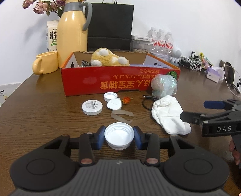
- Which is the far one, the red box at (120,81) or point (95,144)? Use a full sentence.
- Of the red box at (120,81) and point (95,144), the one farther from the camera is the red box at (120,81).
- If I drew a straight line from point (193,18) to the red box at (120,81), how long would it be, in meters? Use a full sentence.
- The Euclidean distance from point (193,18) to the red box at (120,81) measures 0.889 m.
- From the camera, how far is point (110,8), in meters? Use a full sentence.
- Point (110,8) has a depth from the camera of 0.432 m.
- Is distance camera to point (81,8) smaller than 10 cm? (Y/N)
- N
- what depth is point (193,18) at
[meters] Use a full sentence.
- From the lens, point (193,18) is about 0.564 m away.
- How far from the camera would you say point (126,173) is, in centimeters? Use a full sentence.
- From where the picture was taken, point (126,173) is about 4.9 cm away.
